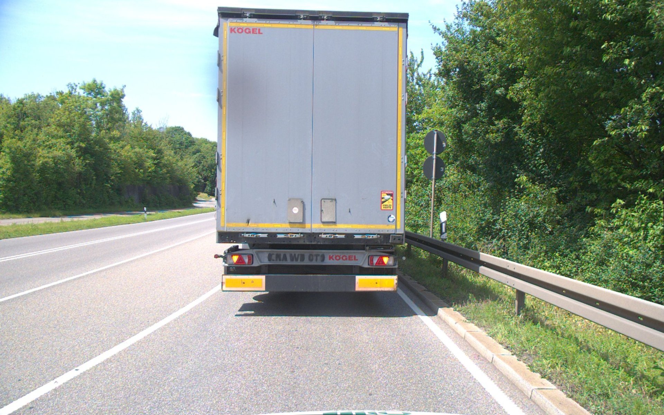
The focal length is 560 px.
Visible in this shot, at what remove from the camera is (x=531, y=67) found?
11.5m

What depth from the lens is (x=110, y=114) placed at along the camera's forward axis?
63.9m

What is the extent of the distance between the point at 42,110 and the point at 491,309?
2998 inches

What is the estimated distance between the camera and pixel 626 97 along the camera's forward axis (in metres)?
9.28

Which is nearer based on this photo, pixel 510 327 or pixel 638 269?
pixel 510 327

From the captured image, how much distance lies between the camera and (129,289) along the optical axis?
9765 millimetres

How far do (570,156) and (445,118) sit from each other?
717 cm

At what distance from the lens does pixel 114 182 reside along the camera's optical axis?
6195 cm

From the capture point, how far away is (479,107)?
1455cm

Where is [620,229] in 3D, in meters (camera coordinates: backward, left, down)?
(-8.89, -4.50, 0.38)

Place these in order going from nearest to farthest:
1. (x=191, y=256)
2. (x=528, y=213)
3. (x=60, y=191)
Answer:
(x=528, y=213)
(x=191, y=256)
(x=60, y=191)

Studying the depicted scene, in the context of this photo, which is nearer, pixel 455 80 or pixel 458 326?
pixel 458 326

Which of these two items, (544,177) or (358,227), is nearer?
(358,227)

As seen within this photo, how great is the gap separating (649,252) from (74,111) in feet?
176

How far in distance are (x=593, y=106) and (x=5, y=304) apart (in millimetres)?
11023

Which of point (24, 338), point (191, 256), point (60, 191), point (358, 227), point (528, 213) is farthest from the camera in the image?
point (60, 191)

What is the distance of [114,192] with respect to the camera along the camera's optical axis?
205ft

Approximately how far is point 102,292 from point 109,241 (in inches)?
504

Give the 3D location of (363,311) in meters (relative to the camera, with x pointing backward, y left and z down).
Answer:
(-7.96, -0.38, 1.45)

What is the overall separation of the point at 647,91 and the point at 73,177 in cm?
5014

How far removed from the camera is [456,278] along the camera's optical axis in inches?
422

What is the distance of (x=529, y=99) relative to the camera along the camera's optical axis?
1171 cm

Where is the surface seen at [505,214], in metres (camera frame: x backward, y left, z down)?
(-14.68, -4.42, 0.25)
